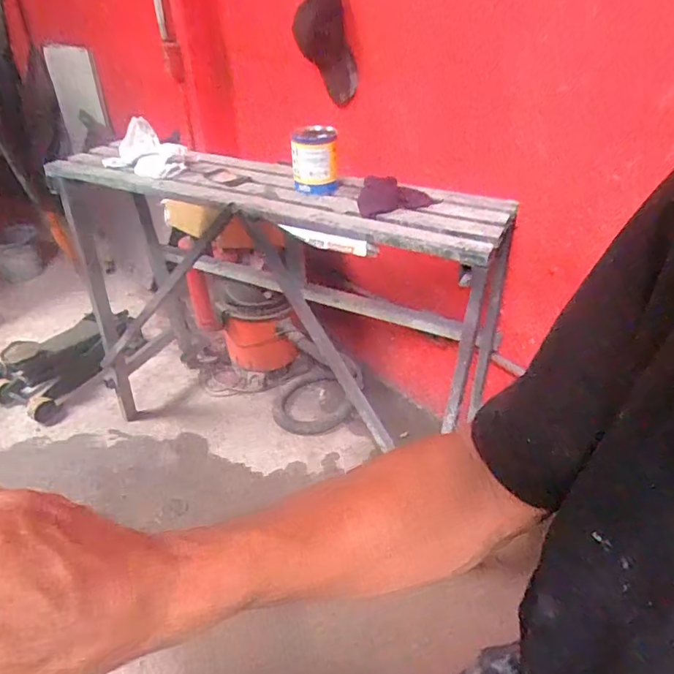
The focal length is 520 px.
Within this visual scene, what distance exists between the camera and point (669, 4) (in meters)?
1.002

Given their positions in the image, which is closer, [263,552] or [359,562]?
[263,552]

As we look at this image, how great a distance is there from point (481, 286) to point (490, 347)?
0.439 metres

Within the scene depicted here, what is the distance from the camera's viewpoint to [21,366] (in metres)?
1.817

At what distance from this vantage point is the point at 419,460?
1.123ft

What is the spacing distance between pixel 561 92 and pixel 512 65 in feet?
0.843

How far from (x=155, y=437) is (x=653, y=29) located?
1768 millimetres

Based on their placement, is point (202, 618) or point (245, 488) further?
point (245, 488)

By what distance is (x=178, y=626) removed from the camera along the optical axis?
0.785ft

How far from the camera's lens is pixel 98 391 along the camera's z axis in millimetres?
1948

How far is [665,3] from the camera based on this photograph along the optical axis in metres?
1.000

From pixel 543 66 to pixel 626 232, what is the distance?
1.110 m

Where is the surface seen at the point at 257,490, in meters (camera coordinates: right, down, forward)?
(-0.253, 0.489, 1.667)

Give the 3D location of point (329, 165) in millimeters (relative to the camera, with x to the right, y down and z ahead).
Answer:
(-18, -409, 1247)

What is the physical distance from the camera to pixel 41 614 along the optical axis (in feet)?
0.682

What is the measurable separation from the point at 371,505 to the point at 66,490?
1630mm

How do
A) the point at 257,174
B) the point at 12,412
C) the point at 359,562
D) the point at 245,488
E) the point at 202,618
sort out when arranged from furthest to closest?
the point at 12,412 > the point at 245,488 > the point at 257,174 > the point at 359,562 > the point at 202,618

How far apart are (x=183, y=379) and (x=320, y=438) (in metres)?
0.620

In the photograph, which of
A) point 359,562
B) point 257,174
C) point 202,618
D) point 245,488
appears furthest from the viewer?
point 245,488

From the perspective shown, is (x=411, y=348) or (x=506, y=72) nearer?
(x=506, y=72)

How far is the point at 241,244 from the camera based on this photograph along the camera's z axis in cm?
177.3

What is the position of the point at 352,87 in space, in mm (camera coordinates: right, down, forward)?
(49, -774, 1619)

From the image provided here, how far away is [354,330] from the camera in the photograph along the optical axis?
183.3 centimetres
